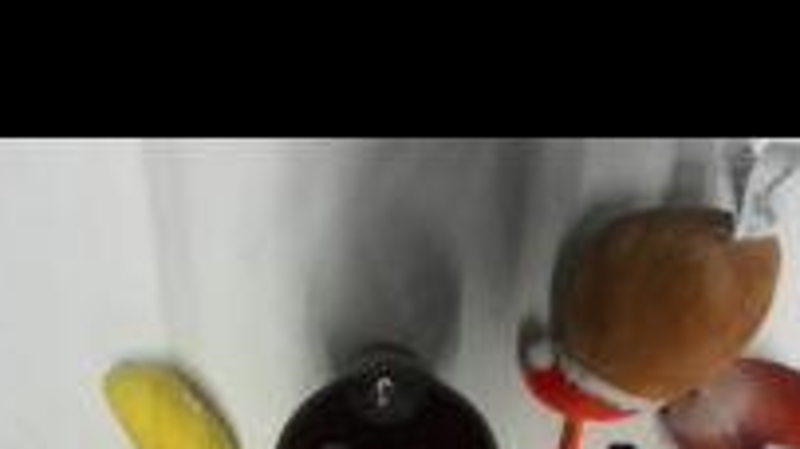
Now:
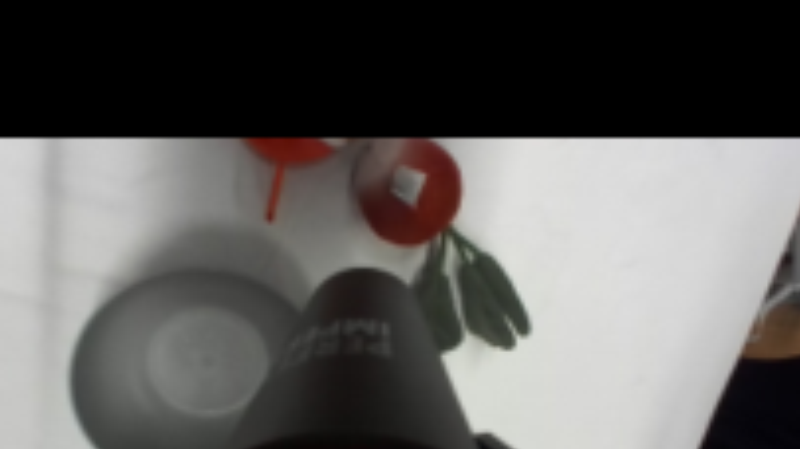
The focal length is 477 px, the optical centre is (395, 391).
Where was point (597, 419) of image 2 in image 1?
out of view
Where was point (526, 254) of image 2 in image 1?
out of view
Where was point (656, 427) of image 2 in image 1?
out of view
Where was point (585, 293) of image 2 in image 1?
out of view
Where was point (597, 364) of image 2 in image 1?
out of view
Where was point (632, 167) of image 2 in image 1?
out of view
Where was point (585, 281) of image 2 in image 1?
out of view
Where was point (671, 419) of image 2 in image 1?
out of view
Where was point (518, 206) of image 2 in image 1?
out of view
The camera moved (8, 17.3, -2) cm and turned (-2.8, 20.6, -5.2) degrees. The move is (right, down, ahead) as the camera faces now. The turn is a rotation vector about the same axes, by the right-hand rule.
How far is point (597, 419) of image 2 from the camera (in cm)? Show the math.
In image 1: out of view, so can't triangulate
Depth: about 56.4 cm
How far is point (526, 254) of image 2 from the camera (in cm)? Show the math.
In image 1: out of view, so can't triangulate
Depth: about 45.6 cm
